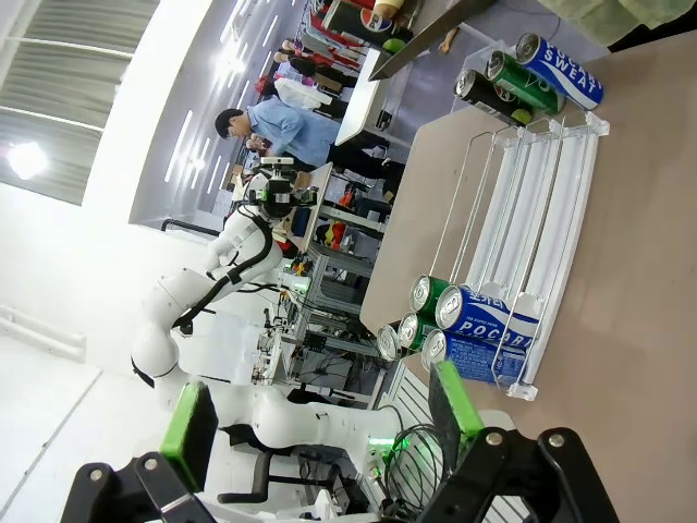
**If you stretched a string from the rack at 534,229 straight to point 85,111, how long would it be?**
I get 467.1 centimeters.

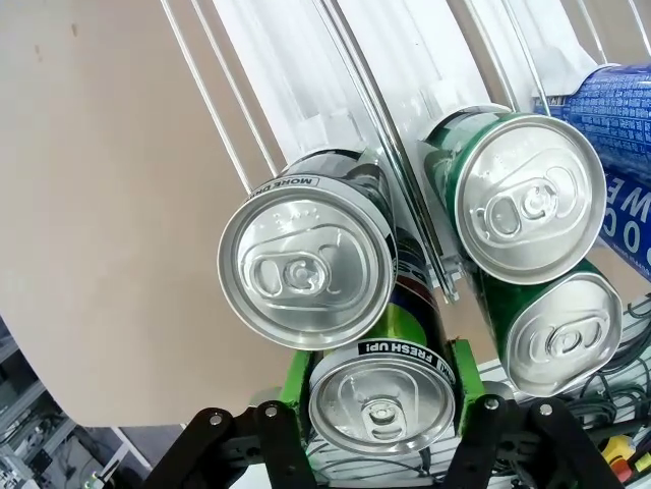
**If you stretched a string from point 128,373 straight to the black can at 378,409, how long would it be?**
I get 35.5 centimeters.

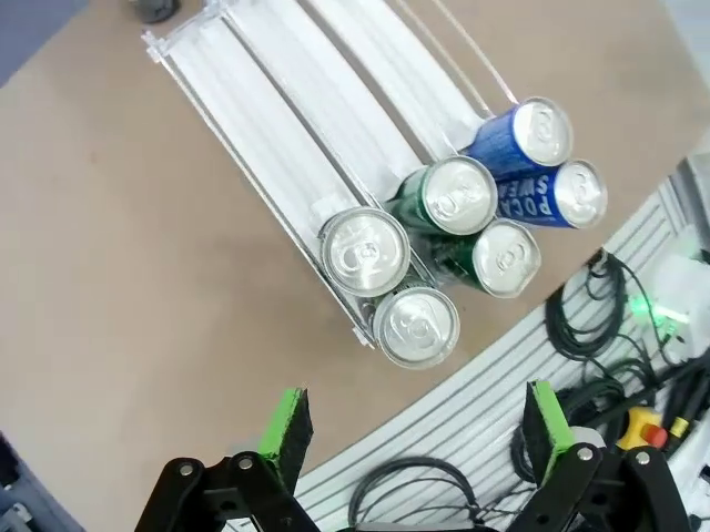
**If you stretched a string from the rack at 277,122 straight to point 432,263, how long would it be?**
I get 20.0 centimeters.

